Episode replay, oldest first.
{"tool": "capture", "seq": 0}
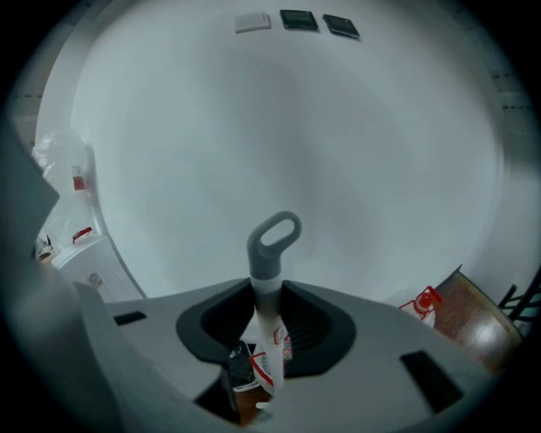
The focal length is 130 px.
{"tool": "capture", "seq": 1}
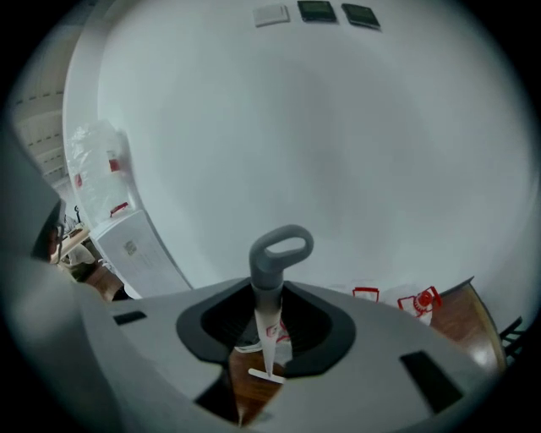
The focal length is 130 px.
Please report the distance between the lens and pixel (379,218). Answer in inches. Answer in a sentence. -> I'd say 12.0 inches.
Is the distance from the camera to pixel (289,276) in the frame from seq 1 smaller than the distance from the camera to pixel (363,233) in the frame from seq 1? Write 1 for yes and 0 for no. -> 0
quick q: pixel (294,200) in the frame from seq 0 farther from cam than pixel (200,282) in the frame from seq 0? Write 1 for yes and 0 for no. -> 0
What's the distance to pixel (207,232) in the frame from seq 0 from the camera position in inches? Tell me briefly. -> About 11.9 inches from the camera.
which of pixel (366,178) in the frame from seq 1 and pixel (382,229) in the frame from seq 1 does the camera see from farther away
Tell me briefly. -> Pixel (382,229) in the frame from seq 1, I'd say.
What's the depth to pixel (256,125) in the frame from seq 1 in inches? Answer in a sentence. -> I'd say 10.5 inches.
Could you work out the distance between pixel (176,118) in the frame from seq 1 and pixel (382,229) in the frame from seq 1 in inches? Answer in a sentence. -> It's about 28.2 inches.
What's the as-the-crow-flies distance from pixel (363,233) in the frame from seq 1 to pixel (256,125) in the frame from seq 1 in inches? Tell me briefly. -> Just about 16.6 inches.
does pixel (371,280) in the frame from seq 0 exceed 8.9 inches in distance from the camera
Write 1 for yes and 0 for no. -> 1
